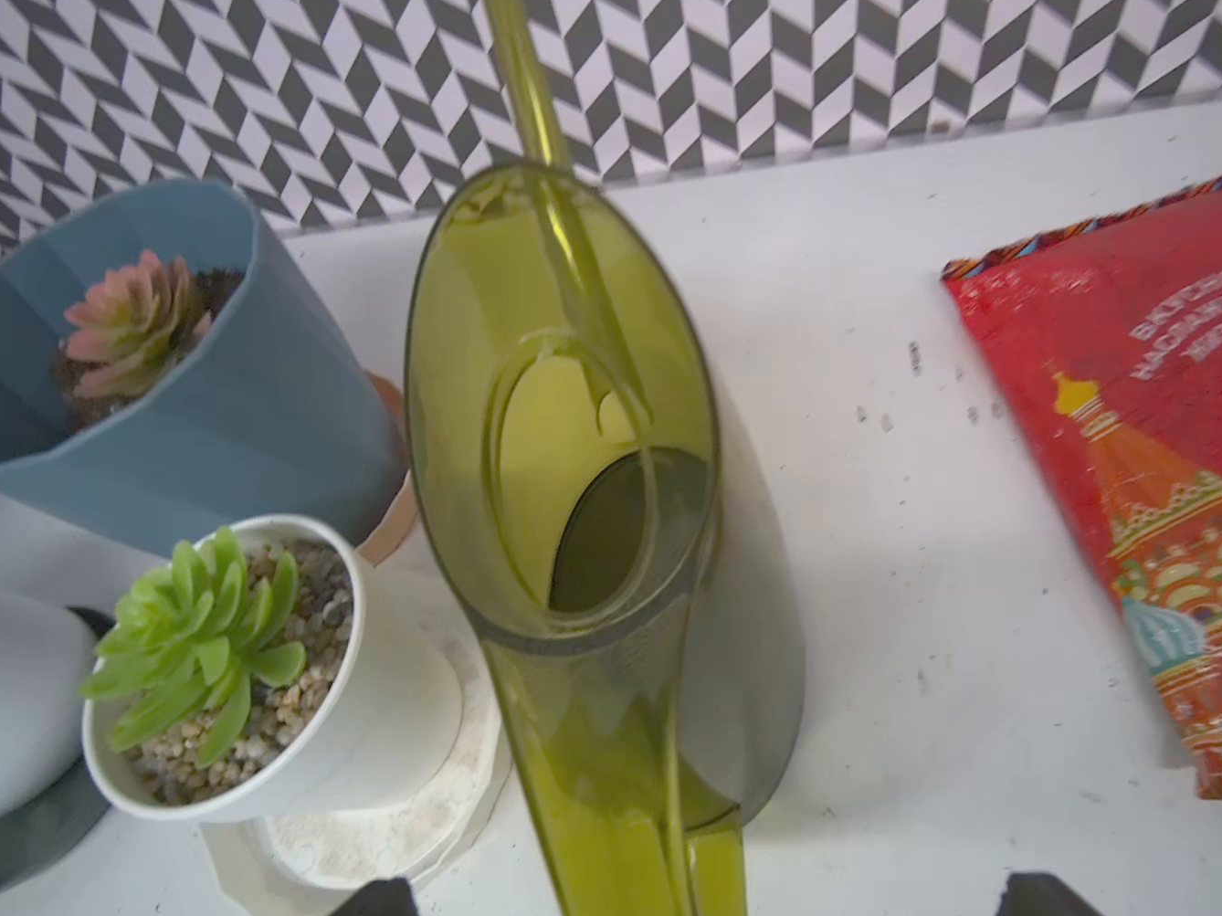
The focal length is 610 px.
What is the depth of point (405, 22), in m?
0.364
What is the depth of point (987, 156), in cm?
36.5
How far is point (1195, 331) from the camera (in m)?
0.240
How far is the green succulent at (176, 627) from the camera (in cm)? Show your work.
Actual span ≈ 4.4 cm
Edges: (133, 587), (251, 699)
Span in the image = √((251 - 133)² + (699 - 587)²) = 163 px
Depth = focal length · actual span / span in the image = 610 · 4.4 / 163 = 16.5 cm
